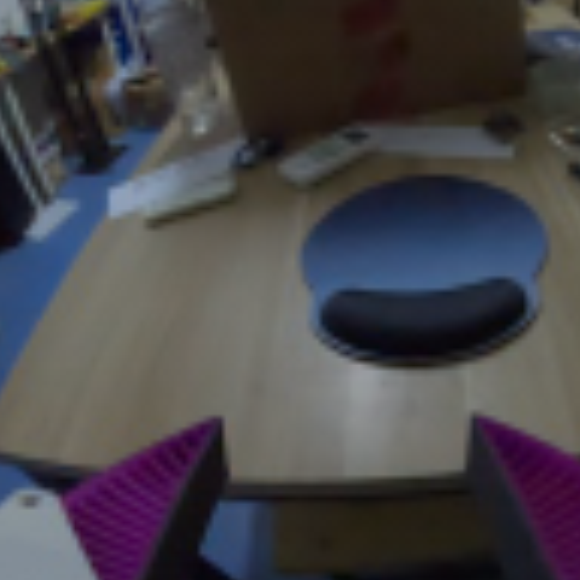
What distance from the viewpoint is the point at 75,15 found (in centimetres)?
265.7

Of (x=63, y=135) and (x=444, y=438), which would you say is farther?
(x=63, y=135)

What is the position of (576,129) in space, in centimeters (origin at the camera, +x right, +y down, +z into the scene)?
(34.6, -18.7, 55.1)

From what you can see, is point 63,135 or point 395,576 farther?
point 63,135

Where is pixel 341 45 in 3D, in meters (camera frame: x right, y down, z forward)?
(0.063, -0.314, 0.628)

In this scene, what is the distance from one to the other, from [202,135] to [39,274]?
1.53 metres

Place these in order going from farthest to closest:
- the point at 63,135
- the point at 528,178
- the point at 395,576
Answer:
the point at 63,135
the point at 395,576
the point at 528,178

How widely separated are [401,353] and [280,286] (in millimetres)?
148

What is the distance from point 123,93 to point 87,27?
1.651 feet

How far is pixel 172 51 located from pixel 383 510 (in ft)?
2.32

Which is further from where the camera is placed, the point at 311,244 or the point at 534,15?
the point at 534,15

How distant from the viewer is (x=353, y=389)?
15.15 inches

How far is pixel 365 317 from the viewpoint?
1.333 feet

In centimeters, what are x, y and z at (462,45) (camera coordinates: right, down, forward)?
(22.7, -32.2, 62.2)

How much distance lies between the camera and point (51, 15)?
2.35 m

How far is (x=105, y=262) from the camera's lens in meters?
0.60

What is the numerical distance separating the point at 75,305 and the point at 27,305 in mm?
1553

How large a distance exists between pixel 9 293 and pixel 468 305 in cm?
207.2

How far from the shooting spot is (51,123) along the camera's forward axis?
2.81m

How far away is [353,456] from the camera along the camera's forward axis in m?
0.34

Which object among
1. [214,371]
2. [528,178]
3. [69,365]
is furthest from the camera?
[528,178]

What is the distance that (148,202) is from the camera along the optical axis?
684mm

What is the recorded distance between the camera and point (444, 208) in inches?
20.14
